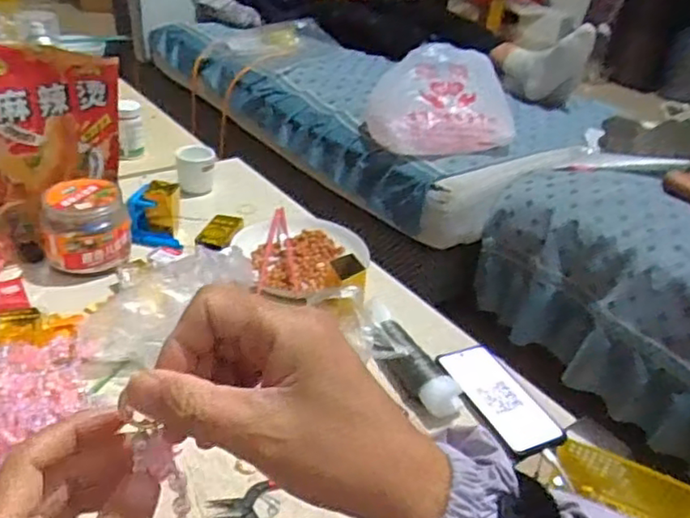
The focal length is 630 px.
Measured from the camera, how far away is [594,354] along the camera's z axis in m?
1.231

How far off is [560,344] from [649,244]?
10.87 inches

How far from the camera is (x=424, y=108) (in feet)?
4.582

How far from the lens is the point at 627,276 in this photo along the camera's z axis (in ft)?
3.830

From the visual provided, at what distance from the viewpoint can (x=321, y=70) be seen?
1798mm

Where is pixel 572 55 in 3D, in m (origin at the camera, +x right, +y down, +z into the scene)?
(0.561, -0.503, 1.543)

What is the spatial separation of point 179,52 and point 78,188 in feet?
4.575

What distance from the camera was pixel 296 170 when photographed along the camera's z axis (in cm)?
170.6

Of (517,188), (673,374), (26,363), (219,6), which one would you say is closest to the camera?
(26,363)

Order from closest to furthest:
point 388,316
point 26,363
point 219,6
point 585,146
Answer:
point 26,363 < point 388,316 < point 585,146 < point 219,6

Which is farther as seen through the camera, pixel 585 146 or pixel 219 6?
pixel 219 6

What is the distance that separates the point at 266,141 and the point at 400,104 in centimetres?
49.3

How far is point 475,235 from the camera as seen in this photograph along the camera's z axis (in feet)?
4.563

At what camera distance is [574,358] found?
1276mm

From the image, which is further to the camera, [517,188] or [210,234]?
[517,188]

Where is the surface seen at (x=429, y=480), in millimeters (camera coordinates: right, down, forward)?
(35, 92, 259)

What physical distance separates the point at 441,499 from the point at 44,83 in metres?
0.777

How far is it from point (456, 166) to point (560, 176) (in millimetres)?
222

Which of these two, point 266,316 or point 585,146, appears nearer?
point 266,316

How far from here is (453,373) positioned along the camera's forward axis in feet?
2.410

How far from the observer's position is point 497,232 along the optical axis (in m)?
1.362

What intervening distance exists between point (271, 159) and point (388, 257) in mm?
533

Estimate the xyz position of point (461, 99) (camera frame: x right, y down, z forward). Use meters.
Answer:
(0.263, -0.360, 1.415)
